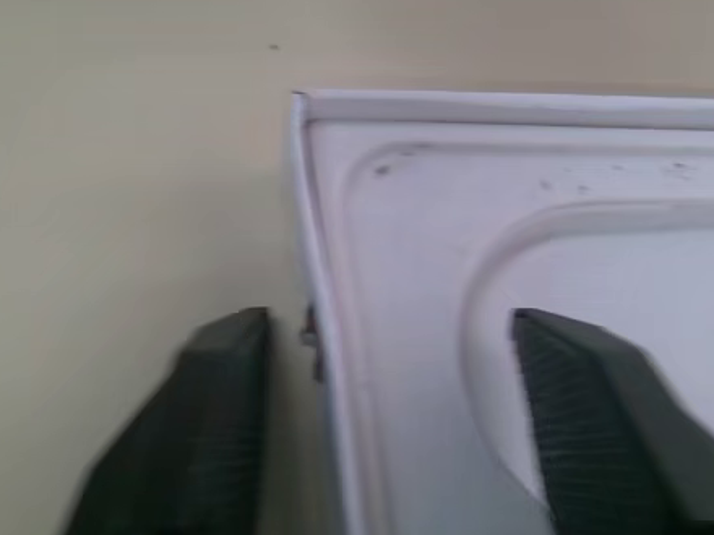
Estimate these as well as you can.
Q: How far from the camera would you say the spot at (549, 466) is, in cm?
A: 8.2 cm
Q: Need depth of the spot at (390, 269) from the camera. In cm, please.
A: 10.7 cm
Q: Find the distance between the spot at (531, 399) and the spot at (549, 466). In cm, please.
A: 1.0 cm
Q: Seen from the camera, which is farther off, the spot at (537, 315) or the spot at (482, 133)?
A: The spot at (482, 133)
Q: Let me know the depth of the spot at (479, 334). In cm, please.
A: 10.9 cm
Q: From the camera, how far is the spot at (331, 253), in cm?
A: 10.6 cm
